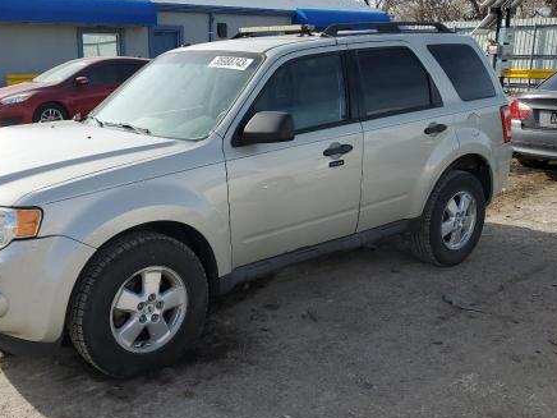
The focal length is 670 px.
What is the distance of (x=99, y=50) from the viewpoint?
21.1 meters

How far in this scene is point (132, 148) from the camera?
150 inches

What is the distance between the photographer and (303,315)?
4695mm

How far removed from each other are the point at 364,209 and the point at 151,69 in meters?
1.93

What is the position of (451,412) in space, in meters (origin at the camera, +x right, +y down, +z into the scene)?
(0.89, 1.05, 3.49)

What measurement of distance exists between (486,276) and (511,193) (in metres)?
3.42

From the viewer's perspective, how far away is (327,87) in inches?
184

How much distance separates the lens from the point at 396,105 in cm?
509

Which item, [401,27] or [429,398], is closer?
[429,398]

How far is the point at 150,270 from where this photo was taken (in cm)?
362

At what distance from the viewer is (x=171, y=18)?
2266 centimetres

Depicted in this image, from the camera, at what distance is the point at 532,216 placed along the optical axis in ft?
24.6

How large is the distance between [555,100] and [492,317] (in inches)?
203

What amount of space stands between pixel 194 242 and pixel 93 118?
146 cm

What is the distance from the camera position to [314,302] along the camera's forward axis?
4.93 meters

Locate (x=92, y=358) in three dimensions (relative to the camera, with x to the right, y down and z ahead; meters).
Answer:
(-0.99, 0.79, 3.48)

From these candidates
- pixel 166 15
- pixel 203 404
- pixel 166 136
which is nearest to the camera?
pixel 203 404

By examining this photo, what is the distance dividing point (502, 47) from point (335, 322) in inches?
585

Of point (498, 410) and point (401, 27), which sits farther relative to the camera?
point (401, 27)

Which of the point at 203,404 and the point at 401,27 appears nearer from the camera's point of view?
the point at 203,404

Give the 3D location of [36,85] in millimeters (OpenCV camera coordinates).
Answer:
(-4798, -2458, 13003)

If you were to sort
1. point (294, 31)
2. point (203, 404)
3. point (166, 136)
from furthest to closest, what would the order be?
point (294, 31)
point (166, 136)
point (203, 404)

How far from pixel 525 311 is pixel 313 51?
2369 millimetres
